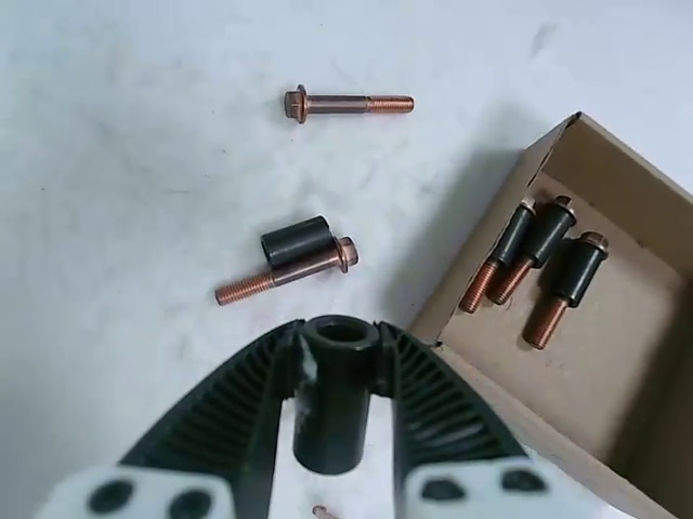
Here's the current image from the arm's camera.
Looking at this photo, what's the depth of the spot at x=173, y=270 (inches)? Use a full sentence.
In camera coordinates, the spot at x=173, y=270 has a depth of 9.7 in.

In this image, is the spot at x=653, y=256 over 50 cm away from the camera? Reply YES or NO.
NO.

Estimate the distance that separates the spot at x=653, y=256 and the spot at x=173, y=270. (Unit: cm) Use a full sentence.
The vector from the spot at x=653, y=256 to the spot at x=173, y=270 has a length of 27.7 cm.

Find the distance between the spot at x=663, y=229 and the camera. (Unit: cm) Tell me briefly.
The spot at x=663, y=229 is at a depth of 27.9 cm.

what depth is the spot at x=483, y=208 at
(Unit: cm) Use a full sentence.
The spot at x=483, y=208 appears at a camera distance of 28.3 cm.

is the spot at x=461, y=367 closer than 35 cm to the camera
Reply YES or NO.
YES.

